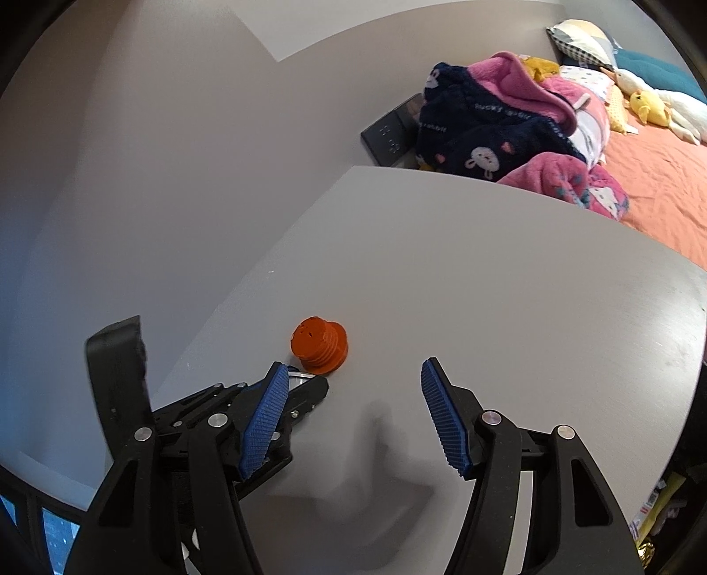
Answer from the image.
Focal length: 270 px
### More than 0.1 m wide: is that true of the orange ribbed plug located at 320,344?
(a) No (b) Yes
a

